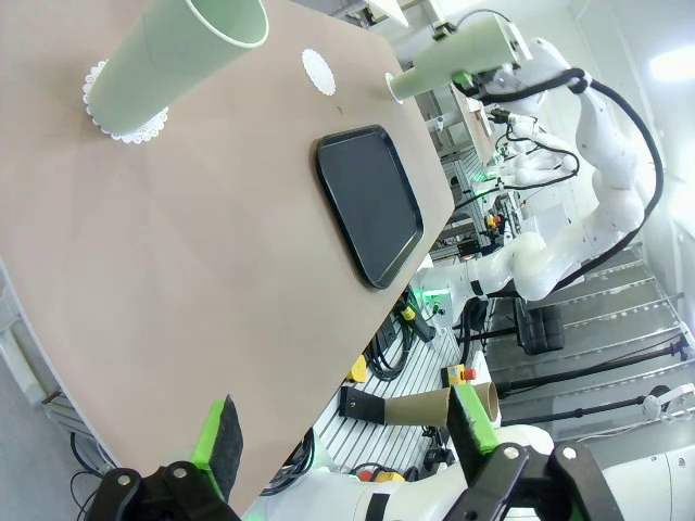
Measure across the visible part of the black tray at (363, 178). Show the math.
Physical span ≈ 26.4 cm
Edge pixels: (344, 132), (401, 267)
Span in pixels = √((401 - 344)² + (267 - 132)²) = 147 px
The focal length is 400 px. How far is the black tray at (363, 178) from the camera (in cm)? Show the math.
Depth = focal length · physical span / span in pixels = 400 · 26.4 / 147 = 71.8 cm
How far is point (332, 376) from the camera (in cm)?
49.2
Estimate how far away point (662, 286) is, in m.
3.553
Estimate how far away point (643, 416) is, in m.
2.523
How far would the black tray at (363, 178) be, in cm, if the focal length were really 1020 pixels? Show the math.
Depth = focal length · physical span / span in pixels = 1020 · 26.4 / 147 = 183.2 cm
